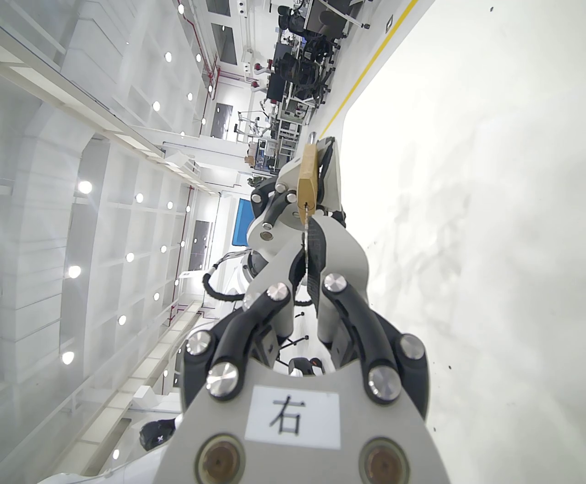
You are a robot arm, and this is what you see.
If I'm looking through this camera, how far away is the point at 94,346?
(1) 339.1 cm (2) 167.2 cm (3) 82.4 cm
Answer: 1
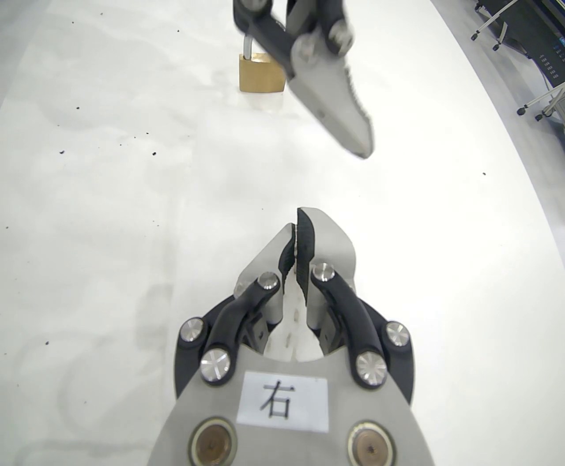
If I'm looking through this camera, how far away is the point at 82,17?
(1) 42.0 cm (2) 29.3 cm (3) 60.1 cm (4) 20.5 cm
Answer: 4
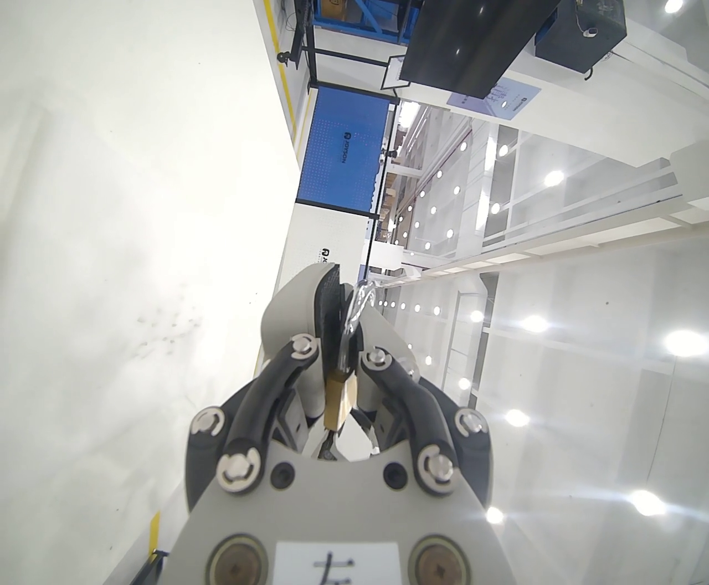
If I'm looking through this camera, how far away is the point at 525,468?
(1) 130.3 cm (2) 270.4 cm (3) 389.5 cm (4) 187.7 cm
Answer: 3
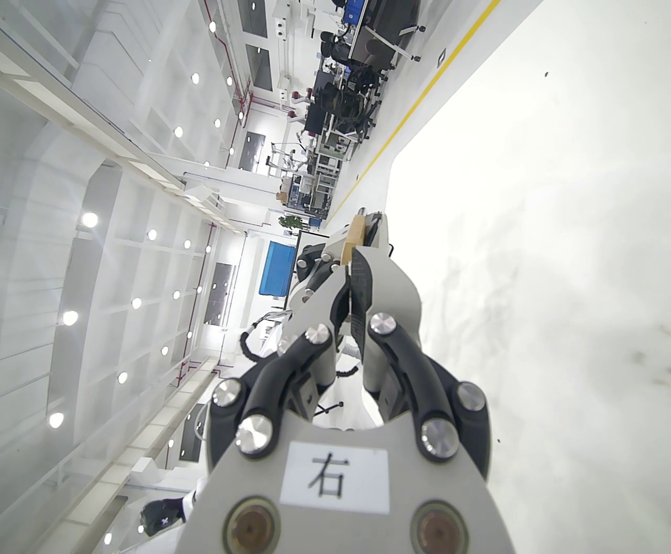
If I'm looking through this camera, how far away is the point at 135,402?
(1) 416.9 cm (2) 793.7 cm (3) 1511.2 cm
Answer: 1
